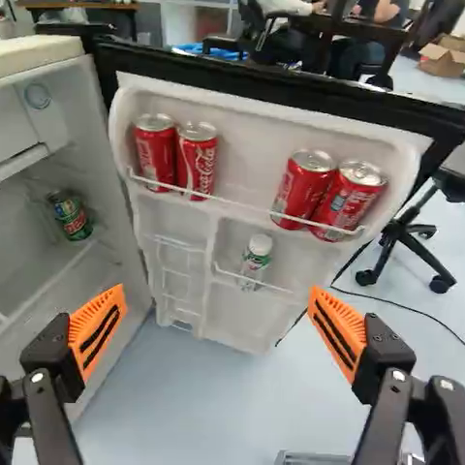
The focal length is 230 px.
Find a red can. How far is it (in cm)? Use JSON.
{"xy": [309, 171], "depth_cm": 27.2}
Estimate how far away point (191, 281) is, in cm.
54.2
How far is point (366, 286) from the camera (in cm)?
105.9
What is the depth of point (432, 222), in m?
1.405
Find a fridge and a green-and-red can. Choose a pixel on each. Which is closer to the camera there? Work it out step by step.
Fridge: at (12, 121), depth ≈ 33.2 cm
Green-and-red can: at (70, 213), depth ≈ 50.6 cm
Depths: 33.2 < 50.6
Closer: fridge
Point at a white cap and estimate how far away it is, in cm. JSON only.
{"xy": [260, 244], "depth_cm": 41.0}
